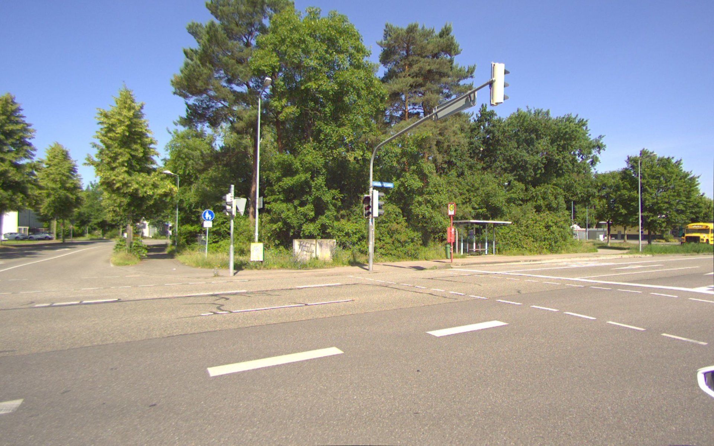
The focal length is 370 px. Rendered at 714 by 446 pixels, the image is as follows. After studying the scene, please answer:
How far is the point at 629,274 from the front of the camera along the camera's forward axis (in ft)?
40.9

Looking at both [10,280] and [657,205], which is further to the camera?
[657,205]

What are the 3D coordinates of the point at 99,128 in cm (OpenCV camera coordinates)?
(-1669, -598, 2344)

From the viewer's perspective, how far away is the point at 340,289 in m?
9.30

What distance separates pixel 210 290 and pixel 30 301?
142 inches

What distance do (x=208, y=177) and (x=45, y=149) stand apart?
45627 millimetres

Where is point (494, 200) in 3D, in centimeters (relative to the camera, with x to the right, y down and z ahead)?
(1105, -200, 3008)

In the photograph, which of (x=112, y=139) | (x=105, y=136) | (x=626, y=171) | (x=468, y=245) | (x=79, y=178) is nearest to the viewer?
(x=105, y=136)

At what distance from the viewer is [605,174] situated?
4703cm

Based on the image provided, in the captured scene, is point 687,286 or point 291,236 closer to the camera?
point 687,286

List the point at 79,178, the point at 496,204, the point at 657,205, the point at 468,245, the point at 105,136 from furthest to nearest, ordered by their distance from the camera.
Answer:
the point at 79,178 > the point at 657,205 > the point at 496,204 > the point at 468,245 > the point at 105,136

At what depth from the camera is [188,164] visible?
109 ft

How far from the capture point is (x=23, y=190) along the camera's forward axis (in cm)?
3762

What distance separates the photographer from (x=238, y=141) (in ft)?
110

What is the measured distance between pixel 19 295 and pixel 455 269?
13.7 meters

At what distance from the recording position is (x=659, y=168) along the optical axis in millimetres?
35467

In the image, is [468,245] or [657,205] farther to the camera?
[657,205]

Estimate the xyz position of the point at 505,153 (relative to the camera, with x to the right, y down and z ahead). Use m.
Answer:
(14.48, -6.89, 36.40)

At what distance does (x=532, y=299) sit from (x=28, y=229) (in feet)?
312

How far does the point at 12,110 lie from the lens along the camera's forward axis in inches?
1458

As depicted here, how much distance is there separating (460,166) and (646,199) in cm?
1818

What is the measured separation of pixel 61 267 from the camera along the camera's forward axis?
16.6 m

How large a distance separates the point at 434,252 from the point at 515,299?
15911 mm
